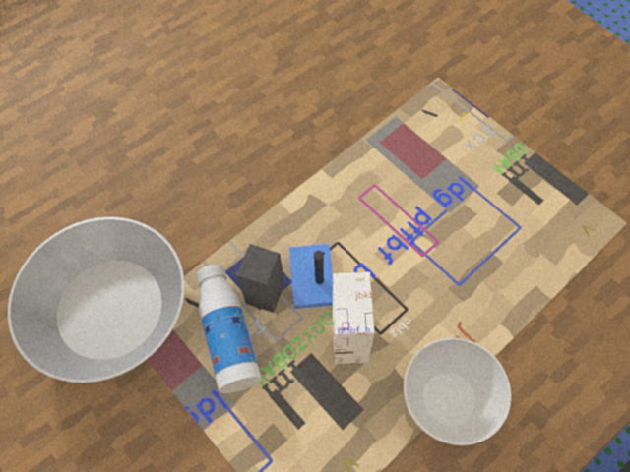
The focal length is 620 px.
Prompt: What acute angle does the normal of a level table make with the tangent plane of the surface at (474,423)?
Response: approx. 44°

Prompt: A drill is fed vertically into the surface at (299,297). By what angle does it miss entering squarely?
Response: approx. 0°

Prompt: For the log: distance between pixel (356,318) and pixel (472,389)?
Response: approx. 16.0 cm

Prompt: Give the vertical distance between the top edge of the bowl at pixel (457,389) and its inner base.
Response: approx. 4.2 cm

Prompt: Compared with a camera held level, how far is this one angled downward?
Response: approx. 64°

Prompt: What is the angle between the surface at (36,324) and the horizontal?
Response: approx. 53°

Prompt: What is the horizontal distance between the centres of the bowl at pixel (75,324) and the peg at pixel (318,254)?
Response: approx. 22.8 cm

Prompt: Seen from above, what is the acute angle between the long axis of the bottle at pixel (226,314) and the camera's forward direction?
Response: approx. 15°

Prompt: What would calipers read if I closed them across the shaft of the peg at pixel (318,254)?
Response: approx. 1.0 cm

